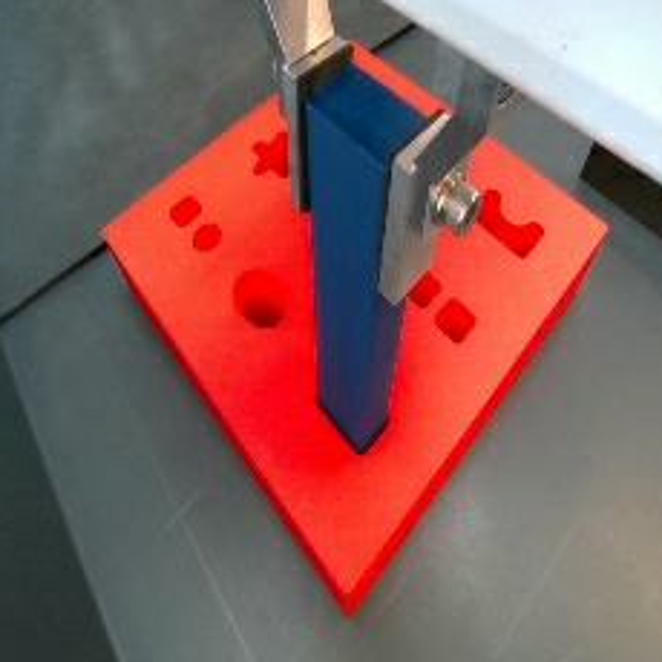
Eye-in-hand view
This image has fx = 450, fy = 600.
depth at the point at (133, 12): 34 cm
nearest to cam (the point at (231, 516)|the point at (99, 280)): the point at (231, 516)
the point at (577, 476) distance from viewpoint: 26 cm
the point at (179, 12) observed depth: 36 cm
